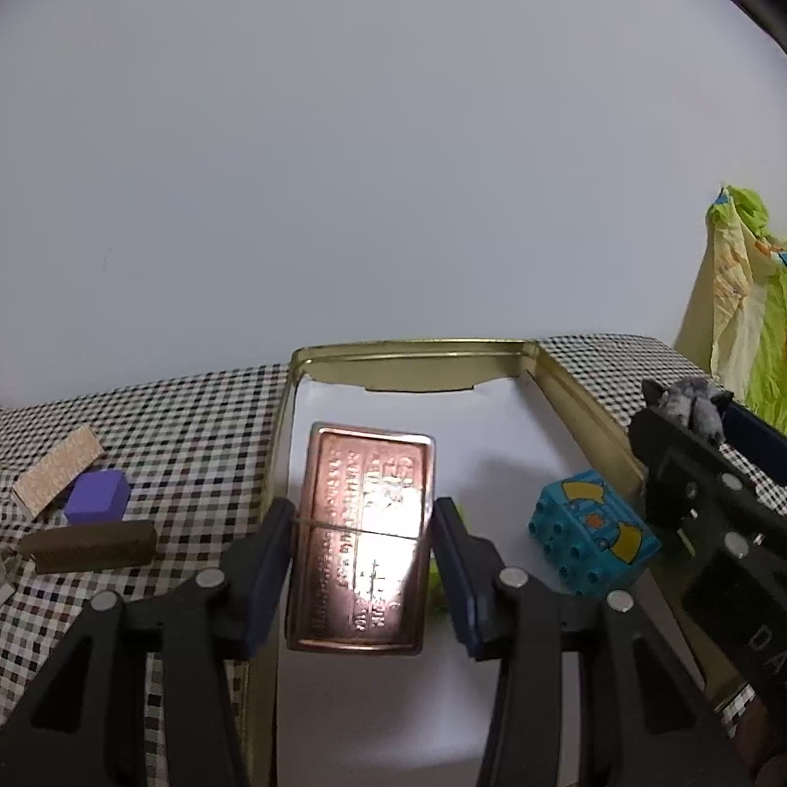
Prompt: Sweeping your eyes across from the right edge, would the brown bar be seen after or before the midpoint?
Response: after

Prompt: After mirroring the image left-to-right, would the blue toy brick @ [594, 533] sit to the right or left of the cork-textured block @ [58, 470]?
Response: left

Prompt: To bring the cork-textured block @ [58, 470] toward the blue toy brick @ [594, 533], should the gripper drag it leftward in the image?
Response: no

